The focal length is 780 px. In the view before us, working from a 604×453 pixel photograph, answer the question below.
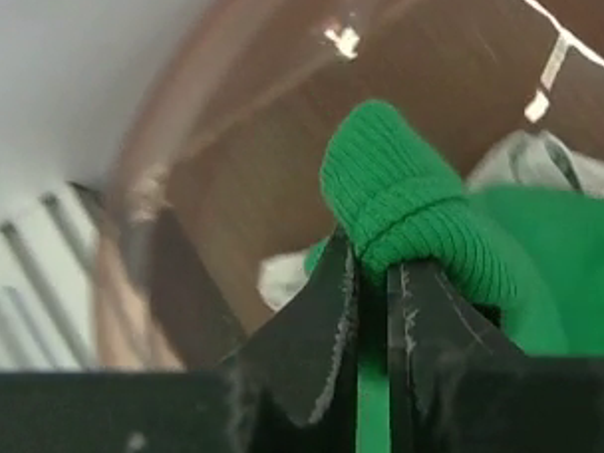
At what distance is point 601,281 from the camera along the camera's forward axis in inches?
13.90

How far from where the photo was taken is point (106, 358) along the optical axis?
35.6 centimetres

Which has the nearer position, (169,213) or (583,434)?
(583,434)

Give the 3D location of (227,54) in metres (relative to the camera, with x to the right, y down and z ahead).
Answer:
(-0.035, -0.083, 0.375)

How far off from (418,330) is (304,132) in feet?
1.217

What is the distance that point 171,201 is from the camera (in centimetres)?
42.8

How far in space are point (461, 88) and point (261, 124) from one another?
11.9 cm

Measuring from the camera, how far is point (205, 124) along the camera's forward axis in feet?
1.288

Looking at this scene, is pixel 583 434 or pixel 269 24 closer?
pixel 583 434

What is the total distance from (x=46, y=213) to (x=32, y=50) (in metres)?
0.158

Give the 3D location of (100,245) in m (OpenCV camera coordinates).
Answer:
(-0.089, 0.008, 0.363)

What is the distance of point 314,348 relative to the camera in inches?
3.55

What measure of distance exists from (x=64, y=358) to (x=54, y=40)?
19.7 cm

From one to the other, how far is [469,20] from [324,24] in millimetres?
87

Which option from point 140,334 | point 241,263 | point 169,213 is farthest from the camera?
point 241,263

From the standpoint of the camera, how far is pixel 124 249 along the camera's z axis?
1.203 feet

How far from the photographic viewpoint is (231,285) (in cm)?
46.3

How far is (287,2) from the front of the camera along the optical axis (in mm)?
386

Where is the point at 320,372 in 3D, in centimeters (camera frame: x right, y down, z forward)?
(0.2, 1.5, 8.3)

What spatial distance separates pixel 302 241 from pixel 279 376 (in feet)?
1.239

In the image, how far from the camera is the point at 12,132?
40.6 centimetres

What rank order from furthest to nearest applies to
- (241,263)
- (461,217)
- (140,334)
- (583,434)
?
1. (241,263)
2. (140,334)
3. (461,217)
4. (583,434)

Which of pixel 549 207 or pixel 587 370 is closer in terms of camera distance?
pixel 587 370
